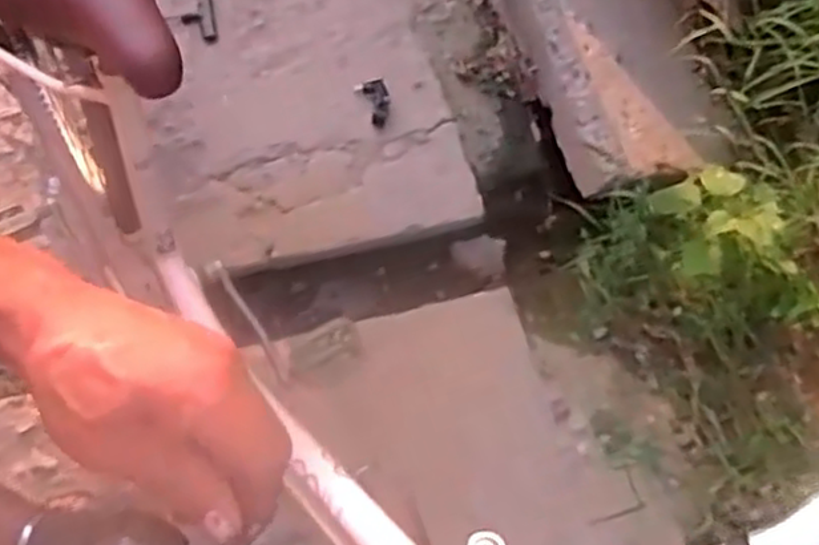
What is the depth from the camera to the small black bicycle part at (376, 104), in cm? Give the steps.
Opposite edges: (362, 83), (384, 128)
Real size across the line of sight ≈ 9.0 cm
Size in the image = √((384 - 362)² + (128 - 83)²) = 50 px
Focal length ≈ 870 px
Distance from the camera = focal length · real size / size in the image = 870 · 9.0 / 50 = 156.6 cm
